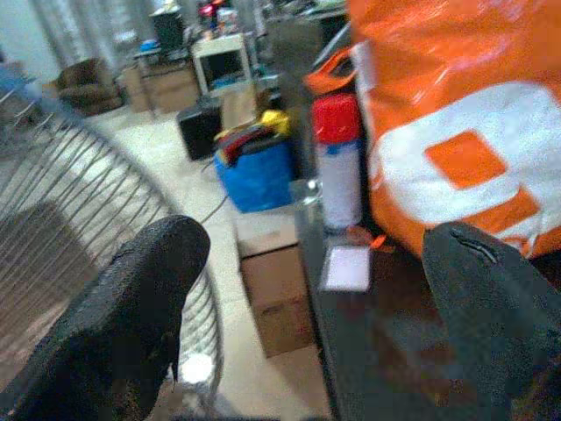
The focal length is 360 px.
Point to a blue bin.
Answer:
(258, 175)

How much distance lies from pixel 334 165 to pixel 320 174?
0.033 meters

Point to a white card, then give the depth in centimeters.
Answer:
(348, 267), 46.2 centimeters

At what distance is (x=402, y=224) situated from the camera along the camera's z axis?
0.418 metres

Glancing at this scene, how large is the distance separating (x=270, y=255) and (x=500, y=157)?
695 millimetres

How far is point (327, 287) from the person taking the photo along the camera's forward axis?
1.444 ft

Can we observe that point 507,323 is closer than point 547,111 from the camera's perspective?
Yes

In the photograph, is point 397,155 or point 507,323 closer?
point 507,323

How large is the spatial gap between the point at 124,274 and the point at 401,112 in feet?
1.120

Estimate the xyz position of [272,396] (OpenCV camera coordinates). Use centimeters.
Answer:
(-3.0, 47.9, 91.3)

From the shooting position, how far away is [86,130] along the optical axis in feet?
0.731

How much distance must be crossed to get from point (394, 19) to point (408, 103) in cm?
7.7

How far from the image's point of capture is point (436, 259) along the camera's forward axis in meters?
0.091

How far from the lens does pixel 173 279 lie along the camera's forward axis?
0.082m

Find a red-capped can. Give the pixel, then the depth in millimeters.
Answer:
(337,162), 473 millimeters

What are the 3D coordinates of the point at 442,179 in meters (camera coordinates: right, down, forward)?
(0.159, -0.032, 0.357)

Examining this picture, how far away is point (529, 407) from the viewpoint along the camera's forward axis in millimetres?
62

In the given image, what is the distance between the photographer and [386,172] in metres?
0.402

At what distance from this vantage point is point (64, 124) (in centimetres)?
22.1

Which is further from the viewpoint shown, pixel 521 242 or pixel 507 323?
pixel 521 242
